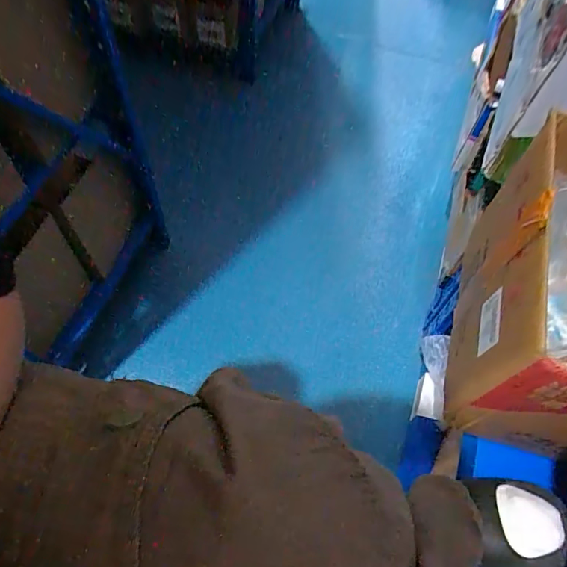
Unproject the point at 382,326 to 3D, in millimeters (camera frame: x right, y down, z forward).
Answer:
(245, 117, 1029)

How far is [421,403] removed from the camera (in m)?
0.81

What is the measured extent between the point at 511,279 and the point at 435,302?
0.56 metres

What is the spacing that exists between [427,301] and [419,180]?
0.45 meters

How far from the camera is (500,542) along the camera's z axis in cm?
39.2

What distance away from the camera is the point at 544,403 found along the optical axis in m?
0.38

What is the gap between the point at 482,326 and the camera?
46.8cm

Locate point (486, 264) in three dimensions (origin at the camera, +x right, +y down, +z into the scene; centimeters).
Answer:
(25.6, -1.4, 54.9)

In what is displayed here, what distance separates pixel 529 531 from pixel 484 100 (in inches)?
39.16

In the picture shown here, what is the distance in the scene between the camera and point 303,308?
1.08m

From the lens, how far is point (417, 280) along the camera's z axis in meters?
1.06

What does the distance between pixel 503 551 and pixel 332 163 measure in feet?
2.83

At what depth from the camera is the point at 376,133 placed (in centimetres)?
130.4

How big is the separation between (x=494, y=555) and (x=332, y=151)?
881 mm

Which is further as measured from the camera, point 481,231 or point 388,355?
point 388,355

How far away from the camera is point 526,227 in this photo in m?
0.46

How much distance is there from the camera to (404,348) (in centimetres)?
99.6

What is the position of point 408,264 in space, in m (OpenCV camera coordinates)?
(0.324, -0.030, 1.113)

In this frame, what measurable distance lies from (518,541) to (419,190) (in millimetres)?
1048
